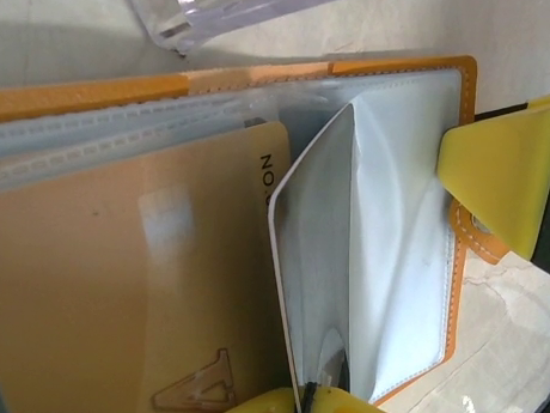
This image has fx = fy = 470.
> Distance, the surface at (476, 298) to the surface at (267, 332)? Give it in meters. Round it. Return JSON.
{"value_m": 0.13}
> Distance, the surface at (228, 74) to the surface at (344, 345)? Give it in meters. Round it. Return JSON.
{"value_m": 0.07}
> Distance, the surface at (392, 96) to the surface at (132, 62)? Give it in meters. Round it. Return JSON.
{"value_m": 0.06}
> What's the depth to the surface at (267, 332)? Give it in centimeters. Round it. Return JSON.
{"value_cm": 9}
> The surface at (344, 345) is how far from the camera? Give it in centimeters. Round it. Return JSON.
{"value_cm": 11}
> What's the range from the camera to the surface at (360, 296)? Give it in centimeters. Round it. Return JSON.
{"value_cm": 12}
